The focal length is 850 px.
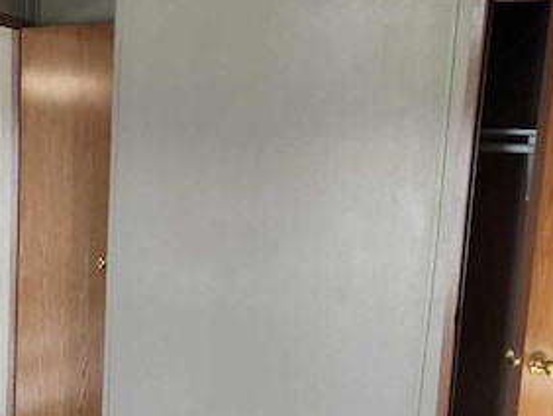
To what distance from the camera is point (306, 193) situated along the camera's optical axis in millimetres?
2791

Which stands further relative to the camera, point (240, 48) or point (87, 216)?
point (87, 216)

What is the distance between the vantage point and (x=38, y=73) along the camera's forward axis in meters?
3.74

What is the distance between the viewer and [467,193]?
262 centimetres

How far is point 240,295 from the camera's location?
2.88m

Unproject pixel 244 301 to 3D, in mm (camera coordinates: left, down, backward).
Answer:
(112, 319, -2879)

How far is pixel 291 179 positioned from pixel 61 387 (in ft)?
5.37

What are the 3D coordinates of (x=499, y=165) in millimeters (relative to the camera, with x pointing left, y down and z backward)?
(-853, -157, -3369)

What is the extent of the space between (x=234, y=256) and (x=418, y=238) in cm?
63

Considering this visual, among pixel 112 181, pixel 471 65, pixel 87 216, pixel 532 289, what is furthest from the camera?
pixel 87 216

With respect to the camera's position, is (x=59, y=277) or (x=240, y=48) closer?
(x=240, y=48)

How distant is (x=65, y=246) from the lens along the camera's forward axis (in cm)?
369

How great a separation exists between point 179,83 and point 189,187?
0.36m

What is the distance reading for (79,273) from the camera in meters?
3.65

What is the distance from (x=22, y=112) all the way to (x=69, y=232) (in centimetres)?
61

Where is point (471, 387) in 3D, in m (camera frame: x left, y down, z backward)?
(-0.78, 0.73, -3.44)

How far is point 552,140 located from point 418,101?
1.86 ft

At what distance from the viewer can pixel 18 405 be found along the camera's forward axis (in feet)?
12.8

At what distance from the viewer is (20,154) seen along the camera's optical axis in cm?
385

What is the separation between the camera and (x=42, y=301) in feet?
12.4

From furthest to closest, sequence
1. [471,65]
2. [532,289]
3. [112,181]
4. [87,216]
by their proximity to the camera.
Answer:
[87,216]
[112,181]
[471,65]
[532,289]

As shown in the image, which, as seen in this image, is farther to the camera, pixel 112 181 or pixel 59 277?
pixel 59 277

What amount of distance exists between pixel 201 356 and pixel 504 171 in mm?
1379
